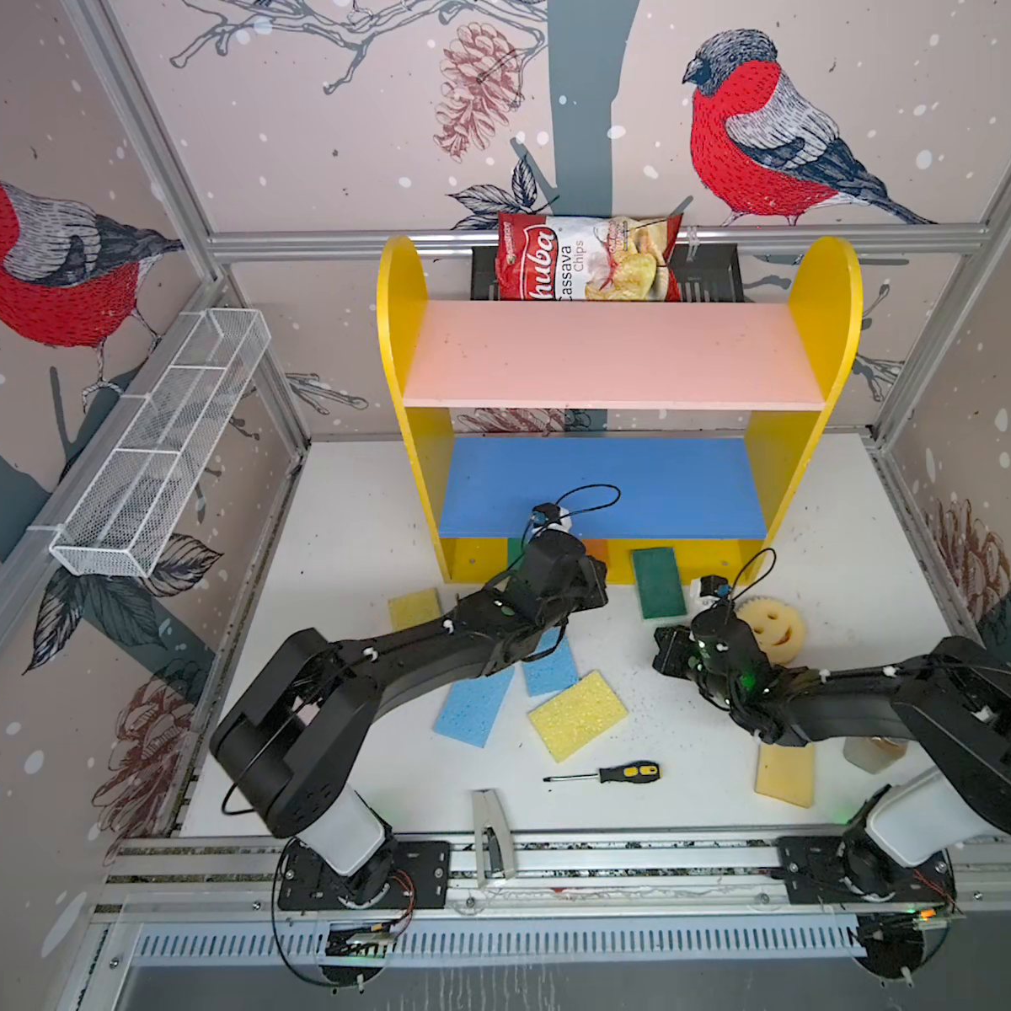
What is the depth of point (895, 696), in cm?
49.9
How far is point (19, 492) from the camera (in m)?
0.663
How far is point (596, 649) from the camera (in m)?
0.940
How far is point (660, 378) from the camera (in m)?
0.732
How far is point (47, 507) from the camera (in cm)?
65.8
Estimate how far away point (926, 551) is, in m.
1.115
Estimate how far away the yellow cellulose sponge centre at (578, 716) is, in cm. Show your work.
Real span ≈ 12.6 cm
Edges: (540, 741), (615, 691)
Apparent span = √((615 − 540)² + (741 − 691)²) = 90 px
Focal length ≈ 610 px
Depth = focal length × real span ÷ apparent span = 610 × 12.6 ÷ 90 = 85.4 cm
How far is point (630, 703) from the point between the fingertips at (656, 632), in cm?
11.1
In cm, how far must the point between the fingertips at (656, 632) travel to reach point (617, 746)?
17.4
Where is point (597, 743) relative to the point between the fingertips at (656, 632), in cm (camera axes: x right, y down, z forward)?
-9.4, 13.7, -7.5
